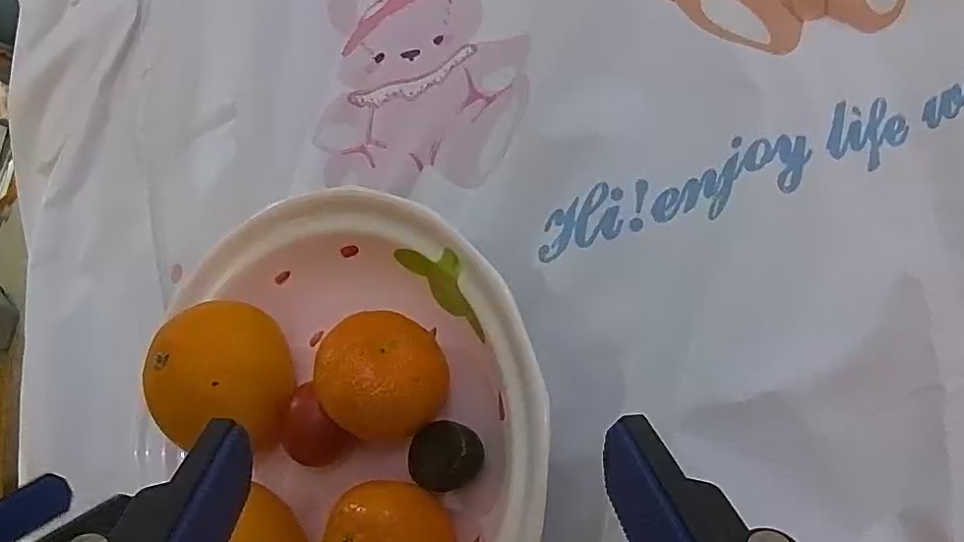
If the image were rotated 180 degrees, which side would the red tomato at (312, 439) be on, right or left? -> right
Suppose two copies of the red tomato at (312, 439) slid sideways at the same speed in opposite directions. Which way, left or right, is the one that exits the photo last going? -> right
